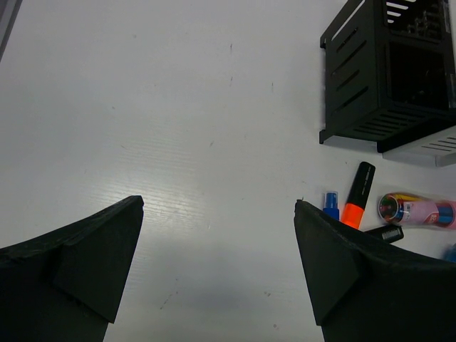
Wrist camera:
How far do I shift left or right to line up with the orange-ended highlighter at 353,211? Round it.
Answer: 18 centimeters right
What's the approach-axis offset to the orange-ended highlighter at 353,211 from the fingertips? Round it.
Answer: 13 centimeters
